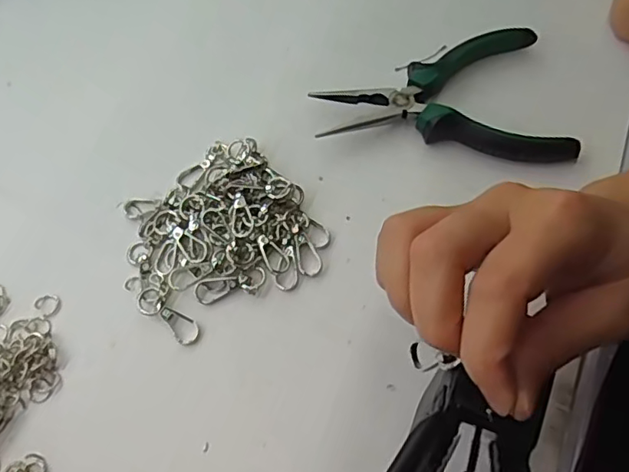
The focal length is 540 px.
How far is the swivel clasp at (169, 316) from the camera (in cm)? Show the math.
Edge pixels: (138, 293), (197, 342)
Actual span across the view ≈ 4.1 cm
Span in the image = √((197 - 138)² + (342 - 293)²) = 77 px
Depth = focal length × actual span / span in the image = 540 × 4.1 / 77 = 28.8 cm
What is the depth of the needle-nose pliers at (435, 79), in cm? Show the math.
Edge pixels: (316, 135), (568, 137)
Actual span across the view ≈ 16.0 cm
Span in the image = √((568 - 316)² + (137 - 135)²) = 252 px
Depth = focal length × actual span / span in the image = 540 × 16.0 / 252 = 34.3 cm
